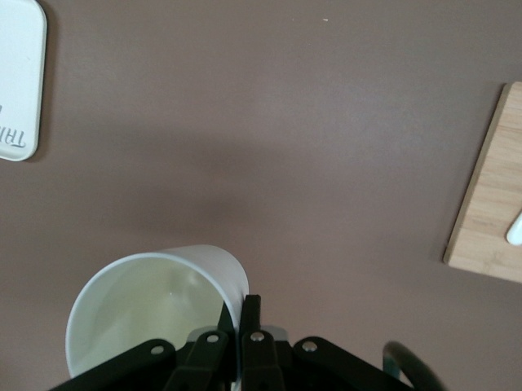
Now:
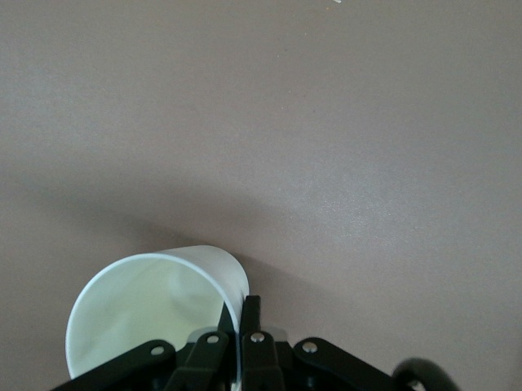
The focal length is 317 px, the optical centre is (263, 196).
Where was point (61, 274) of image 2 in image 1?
[203, 200]
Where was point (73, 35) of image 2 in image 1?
[183, 72]
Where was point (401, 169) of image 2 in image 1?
[375, 118]
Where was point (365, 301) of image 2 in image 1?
[361, 192]
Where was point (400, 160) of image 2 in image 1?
[373, 113]
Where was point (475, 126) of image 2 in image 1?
[416, 86]
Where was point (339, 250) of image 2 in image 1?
[344, 167]
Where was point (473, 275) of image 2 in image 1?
[419, 170]
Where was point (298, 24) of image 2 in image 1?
[306, 42]
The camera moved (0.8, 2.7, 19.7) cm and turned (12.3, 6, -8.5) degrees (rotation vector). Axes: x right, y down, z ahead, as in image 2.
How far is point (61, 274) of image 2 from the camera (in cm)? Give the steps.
Match in image 1: (203, 200)
Lens distortion: small
With the camera's turn undone = (203, 200) rotated by (-12.3, -6, 8.5) degrees = (161, 258)
Disparity in x = 161 - 61 = 100 px
Pixels from centre = 161 - 263 = -102 px
Depth = (focal length * move right - pixels from centre * move ahead) / disparity = (317 * 0.8 - (-102) * 19.7) / 100 = (253.6 - (-2009.4)) / 100 = 2263 / 100 = 22.6 cm
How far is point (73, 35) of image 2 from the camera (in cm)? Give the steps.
Match in image 1: (183, 72)
Lens distortion: small
With the camera's turn undone = (183, 72) rotated by (-12.3, -6, 8.5) degrees = (167, 131)
Disparity in y = 131 - 35 = 96 px
Pixels from centre = 131 - 196 = -65 px
Depth = (focal length * move down - pixels from centre * move ahead) / disparity = (317 * 2.7 - (-65) * 19.7) / 96 = (855.9 - (-1280.5)) / 96 = 2136.4 / 96 = 22.3 cm
